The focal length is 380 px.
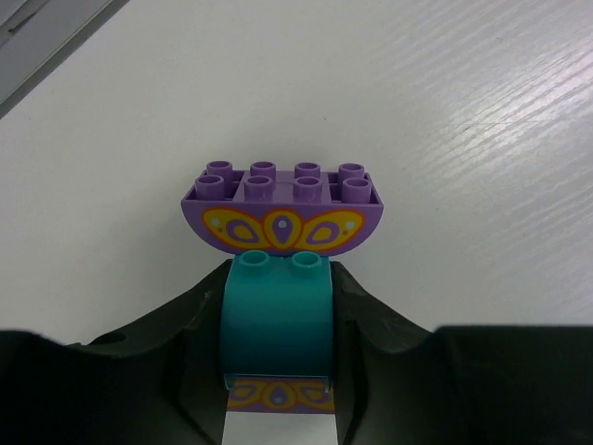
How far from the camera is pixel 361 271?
6.44 inches

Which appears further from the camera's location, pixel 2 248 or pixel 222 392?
pixel 2 248

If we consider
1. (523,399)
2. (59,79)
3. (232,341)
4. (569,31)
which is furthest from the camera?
(59,79)

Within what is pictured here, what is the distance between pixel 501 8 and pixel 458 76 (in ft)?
0.091

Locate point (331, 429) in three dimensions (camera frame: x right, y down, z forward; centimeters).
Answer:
(1.7, 9.7, 17.5)

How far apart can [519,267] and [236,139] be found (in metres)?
0.129

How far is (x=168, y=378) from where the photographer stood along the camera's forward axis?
0.218 ft

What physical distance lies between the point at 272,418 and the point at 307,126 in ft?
0.450

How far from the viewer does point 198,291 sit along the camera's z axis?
11.0cm

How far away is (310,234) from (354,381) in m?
0.056

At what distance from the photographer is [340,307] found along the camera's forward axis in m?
0.097

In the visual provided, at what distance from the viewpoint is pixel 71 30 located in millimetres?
189

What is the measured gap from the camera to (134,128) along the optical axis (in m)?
0.175

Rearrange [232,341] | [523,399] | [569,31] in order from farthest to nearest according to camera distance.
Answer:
1. [569,31]
2. [232,341]
3. [523,399]

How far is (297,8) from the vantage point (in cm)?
15.5

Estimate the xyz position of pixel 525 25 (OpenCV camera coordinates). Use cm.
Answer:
(8.6, -7.3, 14.0)

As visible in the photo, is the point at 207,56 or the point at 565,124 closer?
the point at 565,124

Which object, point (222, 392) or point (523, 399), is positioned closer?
point (523, 399)

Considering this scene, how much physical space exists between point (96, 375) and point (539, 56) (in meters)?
0.170

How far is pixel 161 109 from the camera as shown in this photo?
0.171 meters

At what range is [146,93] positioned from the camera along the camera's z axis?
0.172 metres

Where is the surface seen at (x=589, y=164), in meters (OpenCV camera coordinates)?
(0.111, -0.022, 0.142)

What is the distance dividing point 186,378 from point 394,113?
12.4 cm
